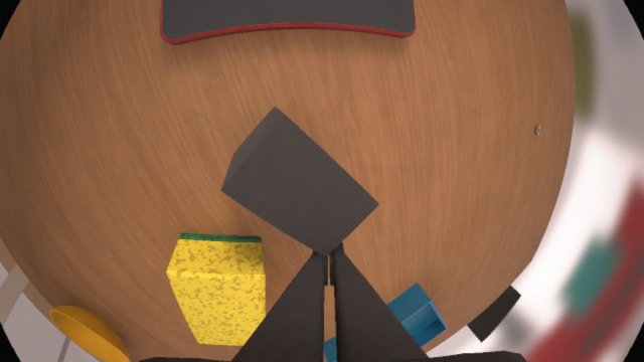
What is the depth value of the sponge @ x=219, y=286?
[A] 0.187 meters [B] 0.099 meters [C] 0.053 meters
[B] 0.099 meters
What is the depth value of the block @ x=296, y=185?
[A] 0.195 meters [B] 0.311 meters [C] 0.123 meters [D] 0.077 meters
[D] 0.077 meters
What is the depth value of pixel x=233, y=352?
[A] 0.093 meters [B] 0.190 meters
[B] 0.190 meters
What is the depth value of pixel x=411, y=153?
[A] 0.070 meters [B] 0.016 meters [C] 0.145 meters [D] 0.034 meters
[C] 0.145 meters
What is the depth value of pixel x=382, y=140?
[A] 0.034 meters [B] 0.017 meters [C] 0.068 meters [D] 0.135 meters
[D] 0.135 meters
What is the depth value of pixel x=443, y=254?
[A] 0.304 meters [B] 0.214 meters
[B] 0.214 meters
